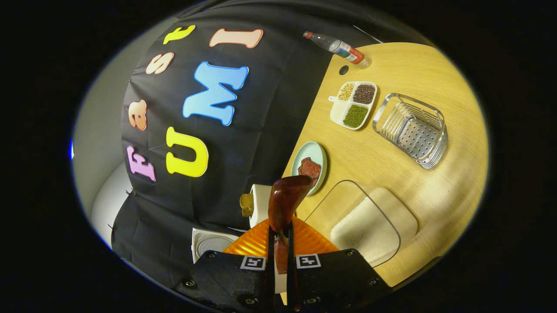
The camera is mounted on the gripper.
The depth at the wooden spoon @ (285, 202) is 9.5 cm.
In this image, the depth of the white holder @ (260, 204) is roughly 47.9 cm.
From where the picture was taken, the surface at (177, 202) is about 86.9 cm away.
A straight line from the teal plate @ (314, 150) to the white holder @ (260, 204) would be 29.7 cm long.
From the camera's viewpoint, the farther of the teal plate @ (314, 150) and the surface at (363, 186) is the teal plate @ (314, 150).
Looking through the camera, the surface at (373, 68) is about 25.2 cm away.
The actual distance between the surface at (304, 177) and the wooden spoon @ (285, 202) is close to 2.4 cm.
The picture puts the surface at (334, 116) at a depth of 41.6 cm.
